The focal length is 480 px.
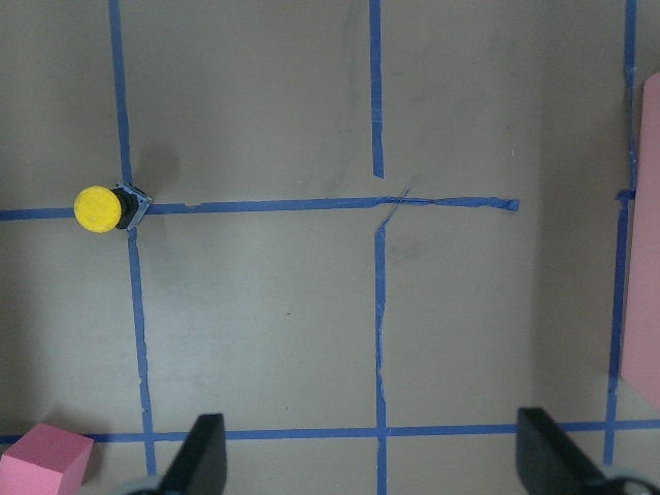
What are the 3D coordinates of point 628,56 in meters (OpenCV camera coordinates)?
(0.276, -0.179, 0.442)

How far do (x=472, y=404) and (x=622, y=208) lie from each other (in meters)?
0.243

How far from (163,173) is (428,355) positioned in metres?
0.317

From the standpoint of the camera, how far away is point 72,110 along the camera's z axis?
453mm

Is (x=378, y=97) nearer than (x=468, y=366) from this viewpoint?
Yes

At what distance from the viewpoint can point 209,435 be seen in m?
0.130

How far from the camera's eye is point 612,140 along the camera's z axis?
17.84 inches

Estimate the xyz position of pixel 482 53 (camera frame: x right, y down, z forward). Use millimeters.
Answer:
(140, -182, 443)

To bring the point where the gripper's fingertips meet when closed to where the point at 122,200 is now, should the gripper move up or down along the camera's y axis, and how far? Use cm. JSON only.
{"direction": "up", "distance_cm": 9.9}

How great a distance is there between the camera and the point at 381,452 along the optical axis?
50.0 centimetres

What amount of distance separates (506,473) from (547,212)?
275mm

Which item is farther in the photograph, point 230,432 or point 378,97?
point 230,432

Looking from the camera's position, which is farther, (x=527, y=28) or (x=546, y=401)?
(x=546, y=401)

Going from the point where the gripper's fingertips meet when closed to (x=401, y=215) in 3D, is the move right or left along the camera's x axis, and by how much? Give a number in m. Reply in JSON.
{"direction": "right", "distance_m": 0.056}

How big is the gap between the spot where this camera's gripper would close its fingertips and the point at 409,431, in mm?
367

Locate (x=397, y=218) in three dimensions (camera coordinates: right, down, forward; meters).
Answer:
(0.064, -0.030, 0.465)

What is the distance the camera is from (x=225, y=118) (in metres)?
0.453

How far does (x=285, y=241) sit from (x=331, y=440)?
21.4cm

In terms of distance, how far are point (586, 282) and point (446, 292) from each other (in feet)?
0.455

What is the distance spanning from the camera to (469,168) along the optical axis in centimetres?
45.8

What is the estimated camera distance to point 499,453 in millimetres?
499

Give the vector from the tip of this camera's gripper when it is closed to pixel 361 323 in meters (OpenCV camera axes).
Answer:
(0.018, 0.017, 0.320)

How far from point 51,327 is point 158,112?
242 millimetres

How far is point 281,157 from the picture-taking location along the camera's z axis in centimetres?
45.8

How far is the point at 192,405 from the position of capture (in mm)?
494
